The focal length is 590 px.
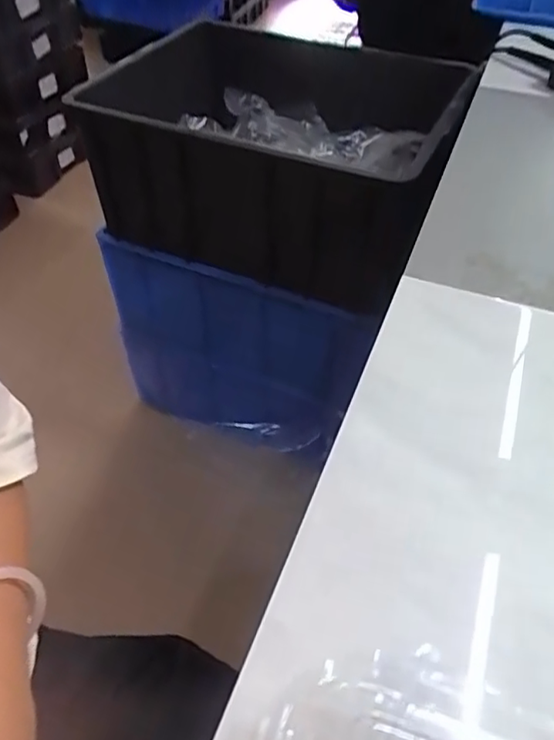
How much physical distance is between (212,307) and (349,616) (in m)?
0.803

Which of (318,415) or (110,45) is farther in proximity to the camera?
(110,45)

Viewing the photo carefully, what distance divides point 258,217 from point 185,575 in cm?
109.6

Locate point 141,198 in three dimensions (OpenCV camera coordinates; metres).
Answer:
(-0.209, -0.264, 0.911)

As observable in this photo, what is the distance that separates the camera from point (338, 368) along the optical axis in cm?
98.6

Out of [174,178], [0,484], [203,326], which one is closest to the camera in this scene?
[0,484]

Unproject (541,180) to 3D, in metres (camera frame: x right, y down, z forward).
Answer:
(0.356, -0.255, 0.794)

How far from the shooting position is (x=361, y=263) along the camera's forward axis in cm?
82.3

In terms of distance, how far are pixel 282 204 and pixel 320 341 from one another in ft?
0.776

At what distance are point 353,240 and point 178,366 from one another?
20.73 inches

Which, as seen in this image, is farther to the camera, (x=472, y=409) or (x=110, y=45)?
(x=110, y=45)

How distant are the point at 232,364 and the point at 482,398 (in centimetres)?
78.2

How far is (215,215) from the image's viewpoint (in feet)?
2.906

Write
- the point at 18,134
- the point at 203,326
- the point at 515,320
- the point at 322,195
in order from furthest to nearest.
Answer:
the point at 18,134 > the point at 203,326 > the point at 322,195 > the point at 515,320

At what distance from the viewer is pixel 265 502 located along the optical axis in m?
1.429

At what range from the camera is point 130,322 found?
1163 mm

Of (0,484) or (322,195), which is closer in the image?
(0,484)

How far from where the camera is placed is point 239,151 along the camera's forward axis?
0.783 m

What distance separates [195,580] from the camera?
157.8 centimetres

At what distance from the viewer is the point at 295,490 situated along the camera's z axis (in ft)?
4.314

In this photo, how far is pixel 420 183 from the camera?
2.284 feet

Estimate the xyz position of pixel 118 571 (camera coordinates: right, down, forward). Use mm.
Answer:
(-451, 574, 1678)

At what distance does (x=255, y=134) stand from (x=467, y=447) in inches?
36.64
